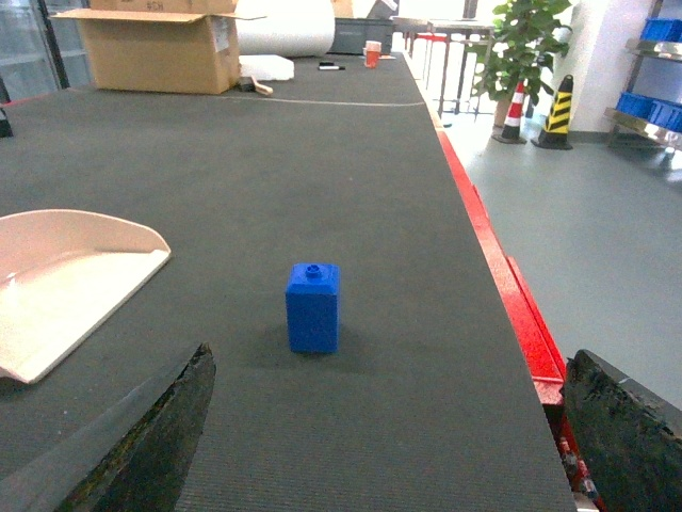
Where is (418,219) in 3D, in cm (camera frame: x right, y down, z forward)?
(11.0, -7.2, 68.1)

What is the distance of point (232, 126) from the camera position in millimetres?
1133

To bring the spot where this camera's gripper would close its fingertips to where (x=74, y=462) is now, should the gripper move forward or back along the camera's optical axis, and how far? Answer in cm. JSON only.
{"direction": "back", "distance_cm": 3.7}

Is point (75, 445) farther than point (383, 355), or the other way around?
point (383, 355)

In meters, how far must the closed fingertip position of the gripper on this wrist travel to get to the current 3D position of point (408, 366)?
0.302

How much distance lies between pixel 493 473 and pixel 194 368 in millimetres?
287

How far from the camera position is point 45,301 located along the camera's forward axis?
457 mm

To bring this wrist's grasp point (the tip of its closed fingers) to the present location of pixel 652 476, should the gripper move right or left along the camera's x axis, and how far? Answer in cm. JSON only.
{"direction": "right", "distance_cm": 4.3}

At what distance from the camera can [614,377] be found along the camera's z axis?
8.6cm

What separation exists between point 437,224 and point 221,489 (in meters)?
0.485

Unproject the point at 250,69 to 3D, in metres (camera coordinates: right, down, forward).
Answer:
(-0.400, -0.792, 1.731)

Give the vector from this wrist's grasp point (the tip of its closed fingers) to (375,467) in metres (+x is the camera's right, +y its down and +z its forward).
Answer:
(0.010, 0.123, 0.204)

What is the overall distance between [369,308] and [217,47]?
1.369 metres

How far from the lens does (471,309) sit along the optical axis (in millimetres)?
468

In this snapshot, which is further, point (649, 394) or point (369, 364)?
point (369, 364)

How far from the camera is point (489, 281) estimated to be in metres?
0.521

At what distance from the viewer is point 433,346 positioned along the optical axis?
16.34 inches

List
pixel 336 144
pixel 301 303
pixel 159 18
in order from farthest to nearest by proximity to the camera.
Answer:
pixel 159 18 → pixel 336 144 → pixel 301 303

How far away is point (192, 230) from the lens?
0.616m

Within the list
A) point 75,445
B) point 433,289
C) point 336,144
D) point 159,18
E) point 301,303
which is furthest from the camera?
point 159,18

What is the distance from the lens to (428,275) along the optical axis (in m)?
0.529

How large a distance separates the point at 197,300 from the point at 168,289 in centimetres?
4.3

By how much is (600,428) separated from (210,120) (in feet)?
4.131

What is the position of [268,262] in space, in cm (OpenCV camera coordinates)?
(-10.3, -0.2, 54.5)

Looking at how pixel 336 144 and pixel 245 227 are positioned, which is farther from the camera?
pixel 336 144

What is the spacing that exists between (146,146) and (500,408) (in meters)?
0.935

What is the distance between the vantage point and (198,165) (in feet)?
2.846
